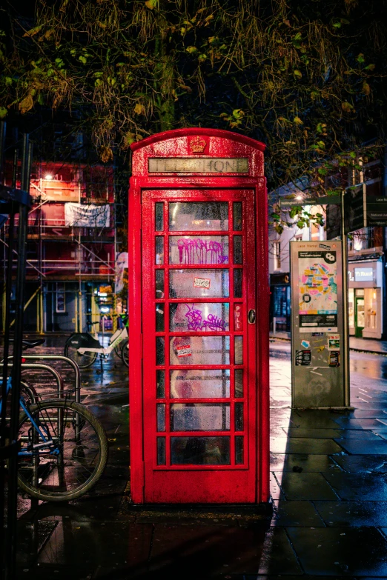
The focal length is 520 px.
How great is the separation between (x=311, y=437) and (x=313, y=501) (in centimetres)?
223

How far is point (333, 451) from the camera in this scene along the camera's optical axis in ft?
20.2

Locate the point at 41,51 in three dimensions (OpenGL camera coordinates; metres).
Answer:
(-2.06, 3.24, -7.05)

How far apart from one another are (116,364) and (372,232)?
15993 millimetres

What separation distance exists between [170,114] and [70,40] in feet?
6.54

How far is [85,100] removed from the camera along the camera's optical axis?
8484mm

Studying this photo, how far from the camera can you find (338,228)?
8.66 meters

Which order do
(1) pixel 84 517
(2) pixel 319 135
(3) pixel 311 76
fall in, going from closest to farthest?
(1) pixel 84 517 → (3) pixel 311 76 → (2) pixel 319 135

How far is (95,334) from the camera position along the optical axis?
1088 inches

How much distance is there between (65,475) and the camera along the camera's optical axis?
5.30 metres

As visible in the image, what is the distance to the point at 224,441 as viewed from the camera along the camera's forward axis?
438 cm

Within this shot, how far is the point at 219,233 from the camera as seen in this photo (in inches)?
171

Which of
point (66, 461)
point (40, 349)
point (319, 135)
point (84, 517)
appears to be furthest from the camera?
point (40, 349)

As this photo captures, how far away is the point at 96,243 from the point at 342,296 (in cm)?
2532

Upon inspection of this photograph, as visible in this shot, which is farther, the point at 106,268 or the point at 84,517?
the point at 106,268

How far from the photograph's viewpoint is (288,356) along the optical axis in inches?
690

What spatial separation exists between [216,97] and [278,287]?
24969 mm

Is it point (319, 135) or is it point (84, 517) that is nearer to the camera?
point (84, 517)

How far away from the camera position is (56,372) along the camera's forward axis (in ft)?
18.9

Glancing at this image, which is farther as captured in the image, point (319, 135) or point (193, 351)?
point (319, 135)

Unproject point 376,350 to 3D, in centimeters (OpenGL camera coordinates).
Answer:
(696, -232, -1978)

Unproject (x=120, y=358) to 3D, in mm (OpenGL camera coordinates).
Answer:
(-2170, -2049, -15422)

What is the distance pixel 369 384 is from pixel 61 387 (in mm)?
7933
